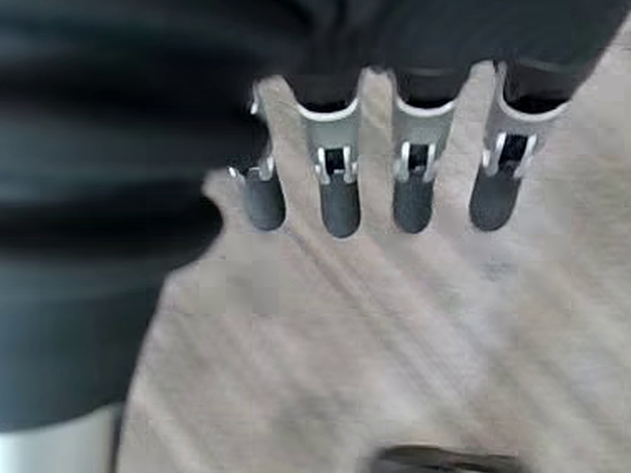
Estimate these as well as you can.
> More than 0.92 meters between the camera and pixel (392, 349)?
no
> More than 0.043 meters between the camera and pixel (518, 7)?
yes
> More than 0.1 meters between the camera and pixel (58, 301)?
no
> More than 0.03 meters between the camera and pixel (25, 342)?
yes
> More than 0.044 meters between the camera and pixel (80, 438)?
yes
> More than 0.044 meters between the camera and pixel (543, 65)?
yes
> What's the depth to pixel (392, 344), in m?
about 0.540 meters
